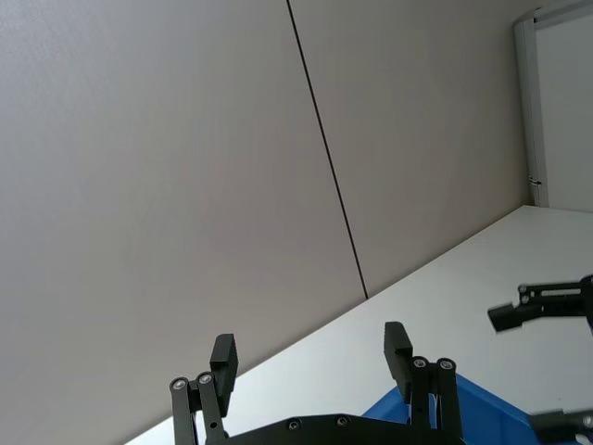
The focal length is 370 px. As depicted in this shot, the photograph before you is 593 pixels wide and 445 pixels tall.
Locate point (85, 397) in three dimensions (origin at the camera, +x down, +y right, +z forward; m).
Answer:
(0.217, -0.256, 0.436)

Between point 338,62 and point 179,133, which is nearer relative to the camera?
point 179,133

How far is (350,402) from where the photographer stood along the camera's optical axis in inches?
16.65

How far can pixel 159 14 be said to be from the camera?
417 mm

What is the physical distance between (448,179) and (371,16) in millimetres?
311

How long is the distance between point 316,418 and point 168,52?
42.7 cm

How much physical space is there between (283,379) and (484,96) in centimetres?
59.9

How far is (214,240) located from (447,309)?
34.7 cm

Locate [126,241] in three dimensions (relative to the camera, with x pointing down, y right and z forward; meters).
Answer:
(0.029, -0.205, 0.434)

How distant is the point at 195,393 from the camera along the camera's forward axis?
15.3 cm

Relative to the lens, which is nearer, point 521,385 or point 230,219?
point 521,385

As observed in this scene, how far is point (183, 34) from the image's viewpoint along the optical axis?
43.1 cm

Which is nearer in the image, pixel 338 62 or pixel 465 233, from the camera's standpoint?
pixel 338 62

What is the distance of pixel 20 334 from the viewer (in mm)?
396

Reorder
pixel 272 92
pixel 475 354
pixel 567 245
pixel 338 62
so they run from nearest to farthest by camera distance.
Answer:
pixel 475 354 → pixel 272 92 → pixel 338 62 → pixel 567 245

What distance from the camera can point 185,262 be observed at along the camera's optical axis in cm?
47.1

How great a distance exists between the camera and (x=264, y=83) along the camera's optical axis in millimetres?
485

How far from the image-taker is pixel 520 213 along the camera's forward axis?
0.744 meters

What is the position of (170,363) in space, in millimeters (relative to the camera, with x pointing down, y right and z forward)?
(194, -169, 479)

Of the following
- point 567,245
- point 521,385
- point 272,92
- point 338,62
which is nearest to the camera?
point 521,385

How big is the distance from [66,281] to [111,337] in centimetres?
8.8

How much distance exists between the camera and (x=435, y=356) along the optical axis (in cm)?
45.2

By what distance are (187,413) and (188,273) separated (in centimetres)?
34.4
